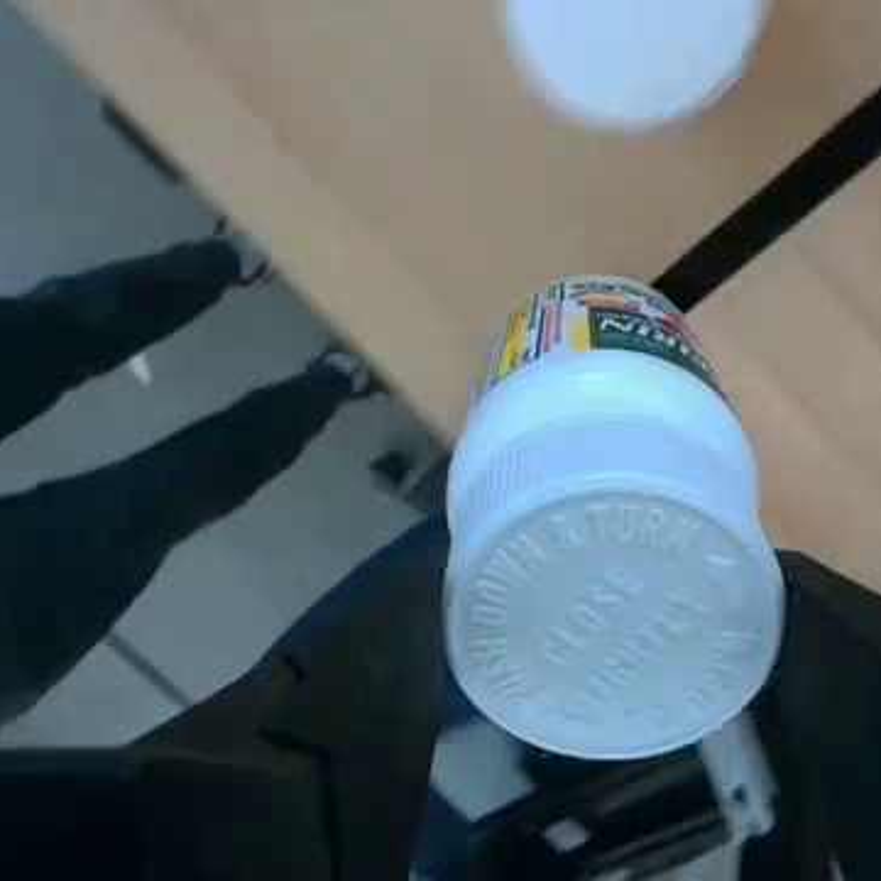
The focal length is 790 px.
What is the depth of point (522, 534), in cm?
9.3
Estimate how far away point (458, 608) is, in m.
0.10
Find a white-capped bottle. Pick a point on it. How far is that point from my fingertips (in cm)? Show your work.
Where the fingertips would meet: pixel (617, 581), depth ≈ 10.9 cm
White-capped bottle: pixel (605, 588), depth ≈ 9.5 cm
Forward = object depth − fingertip depth = 9.5 − 10.9 = -1.4 cm
Right of the fingertips ≈ -0.3 cm
Down from the fingertips ≈ -0.1 cm
Total distance = √(forward² + right² + down²) = √((-1.4)² + (-0.3)² + (-0.1)²) = 1.4 cm
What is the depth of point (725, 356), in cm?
37.2
